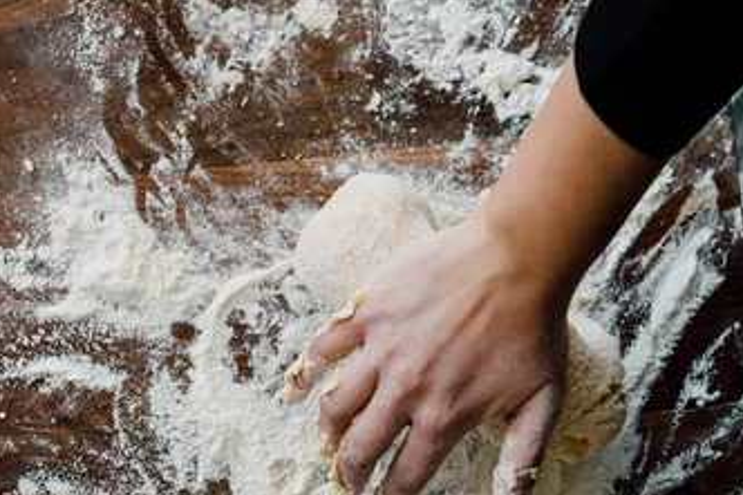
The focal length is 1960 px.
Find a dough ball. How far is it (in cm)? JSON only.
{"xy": [399, 225], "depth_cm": 100.4}
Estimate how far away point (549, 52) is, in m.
1.080
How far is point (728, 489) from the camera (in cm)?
104.9
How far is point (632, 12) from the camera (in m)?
0.850
